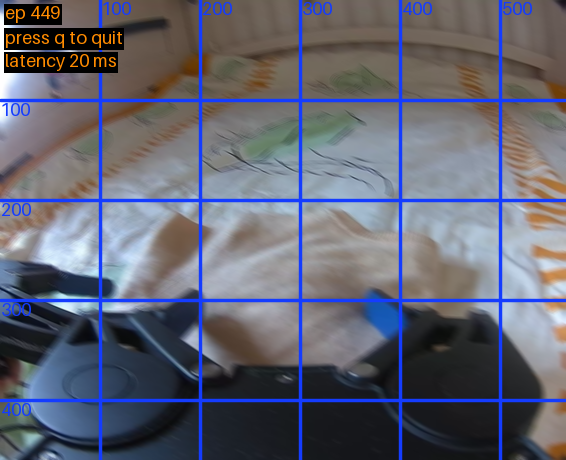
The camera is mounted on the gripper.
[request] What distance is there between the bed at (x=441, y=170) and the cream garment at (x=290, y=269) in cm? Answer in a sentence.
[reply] The cream garment at (x=290, y=269) lies at a distance from the bed at (x=441, y=170) of about 26 cm.
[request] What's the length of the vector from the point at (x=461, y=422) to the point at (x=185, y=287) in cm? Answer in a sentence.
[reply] The point at (x=461, y=422) and the point at (x=185, y=287) sit about 15 cm from each other.
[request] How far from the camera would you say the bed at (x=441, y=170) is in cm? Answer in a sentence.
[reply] From where the picture was taken, the bed at (x=441, y=170) is about 29 cm away.
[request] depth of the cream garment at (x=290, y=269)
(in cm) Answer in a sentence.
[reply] The camera sees the cream garment at (x=290, y=269) at a depth of 15 cm.
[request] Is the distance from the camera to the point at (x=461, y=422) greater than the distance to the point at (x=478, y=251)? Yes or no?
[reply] no
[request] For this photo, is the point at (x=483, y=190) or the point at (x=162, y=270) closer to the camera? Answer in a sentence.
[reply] For the point at (x=483, y=190) versus the point at (x=162, y=270), closer to the camera is the point at (x=162, y=270).
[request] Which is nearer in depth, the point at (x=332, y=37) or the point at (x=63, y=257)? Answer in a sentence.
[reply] Checking the point at (x=332, y=37) against the point at (x=63, y=257), the one with less depth is the point at (x=63, y=257).
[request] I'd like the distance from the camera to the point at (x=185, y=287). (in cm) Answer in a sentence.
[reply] From the viewpoint of this photo, the point at (x=185, y=287) is 15 cm away.
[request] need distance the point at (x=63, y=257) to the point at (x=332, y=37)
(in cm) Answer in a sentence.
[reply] A straight line from the point at (x=63, y=257) to the point at (x=332, y=37) would be 121 cm long.
